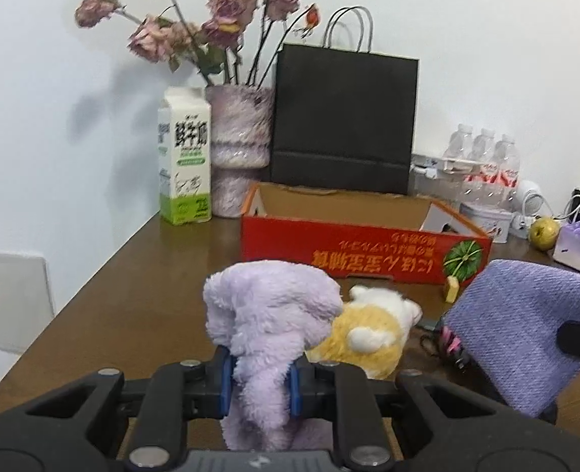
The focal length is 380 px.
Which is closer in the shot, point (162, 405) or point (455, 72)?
point (162, 405)

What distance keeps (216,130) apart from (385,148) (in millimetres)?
301

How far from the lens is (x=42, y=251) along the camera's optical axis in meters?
0.803

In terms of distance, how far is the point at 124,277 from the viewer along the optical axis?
414mm

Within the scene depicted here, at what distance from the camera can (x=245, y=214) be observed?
448mm

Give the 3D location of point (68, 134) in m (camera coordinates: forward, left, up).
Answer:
(0.724, 0.492, 0.236)

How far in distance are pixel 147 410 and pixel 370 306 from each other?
22.5cm

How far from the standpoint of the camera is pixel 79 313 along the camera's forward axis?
0.327 meters

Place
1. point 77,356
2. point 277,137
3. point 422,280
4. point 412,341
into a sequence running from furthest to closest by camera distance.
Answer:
point 277,137 > point 422,280 > point 412,341 > point 77,356

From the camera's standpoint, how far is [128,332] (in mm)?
310

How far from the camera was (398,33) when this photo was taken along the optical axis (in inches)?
27.40

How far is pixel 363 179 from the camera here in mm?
671

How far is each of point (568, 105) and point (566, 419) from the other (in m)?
0.871

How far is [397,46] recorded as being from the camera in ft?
2.314

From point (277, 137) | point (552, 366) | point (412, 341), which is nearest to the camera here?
point (552, 366)

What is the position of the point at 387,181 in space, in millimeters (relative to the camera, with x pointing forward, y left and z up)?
(671, -179, 100)

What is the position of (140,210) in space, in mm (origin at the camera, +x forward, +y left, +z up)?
(788, 330, 58)

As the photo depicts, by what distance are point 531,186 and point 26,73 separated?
3.966 ft

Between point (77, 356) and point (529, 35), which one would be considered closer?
point (77, 356)

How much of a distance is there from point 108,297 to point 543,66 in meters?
1.023

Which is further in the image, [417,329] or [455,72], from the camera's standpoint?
[455,72]

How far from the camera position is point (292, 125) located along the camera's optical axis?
64.5 centimetres

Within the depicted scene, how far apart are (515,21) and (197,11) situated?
734 millimetres
